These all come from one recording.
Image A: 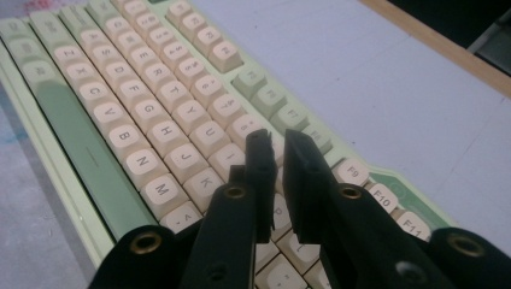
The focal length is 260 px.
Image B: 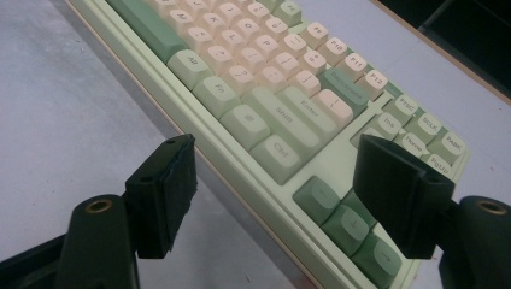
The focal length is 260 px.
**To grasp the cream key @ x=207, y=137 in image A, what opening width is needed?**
1.7 centimetres

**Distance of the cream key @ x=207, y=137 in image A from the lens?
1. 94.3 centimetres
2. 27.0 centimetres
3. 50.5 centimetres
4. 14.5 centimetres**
4.

